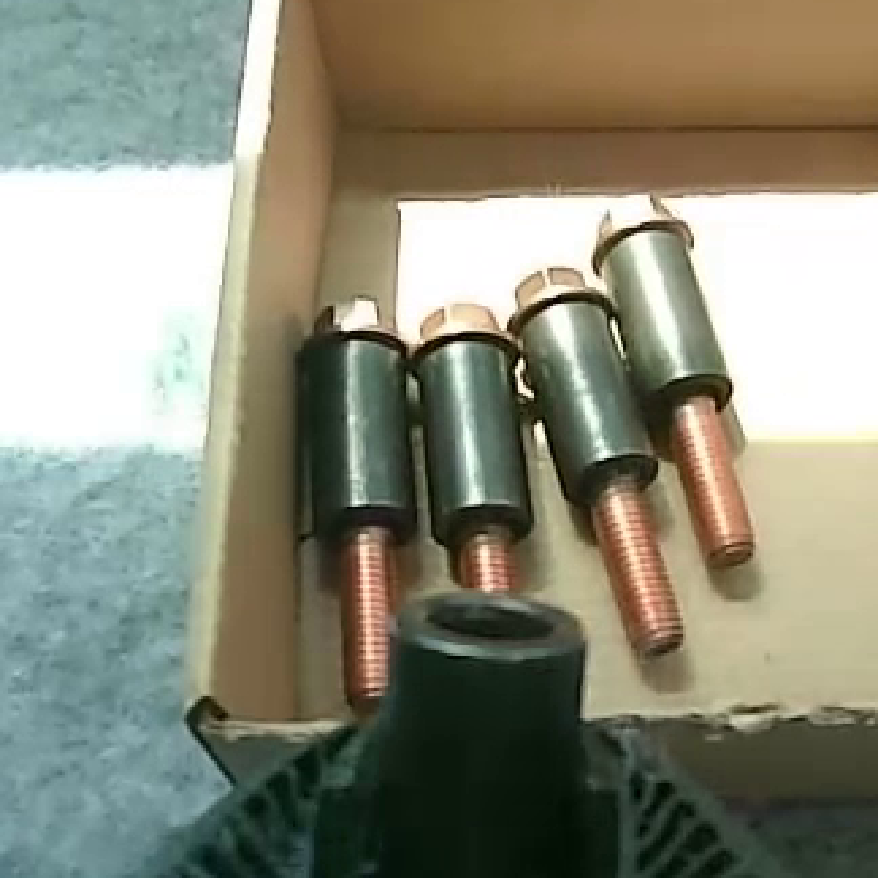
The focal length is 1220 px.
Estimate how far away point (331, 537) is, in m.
0.208
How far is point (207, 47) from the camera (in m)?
0.282
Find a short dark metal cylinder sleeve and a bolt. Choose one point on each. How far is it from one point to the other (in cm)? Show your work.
Short dark metal cylinder sleeve: at (559, 321), depth ≈ 22.4 cm
Bolt: at (646, 245), depth ≈ 23.2 cm
Difference in the image plane ≈ 2.3 cm
Depth difference = 23.2 - 22.4 = 0.8 cm
Total distance = sqrt(difference in the image plane^2 + depth difference^2) = sqrt(2.3^2 + 0.8^2) = 2.4 cm
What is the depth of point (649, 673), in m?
0.208
